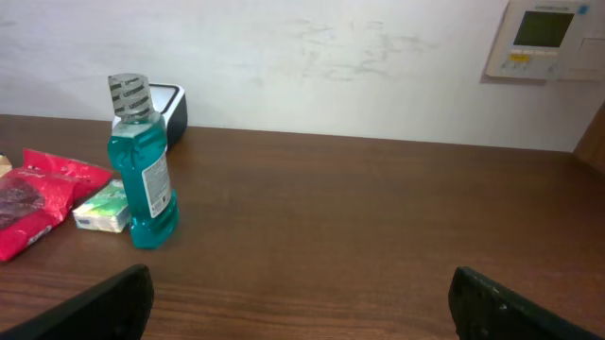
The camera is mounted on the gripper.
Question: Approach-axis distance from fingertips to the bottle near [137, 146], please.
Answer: 18 centimeters or so.

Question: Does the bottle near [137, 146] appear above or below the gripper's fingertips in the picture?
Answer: The bottle near [137, 146] appears above the gripper's fingertips in the picture.

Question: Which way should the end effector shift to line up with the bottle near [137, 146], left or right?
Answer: Confirmed: left.

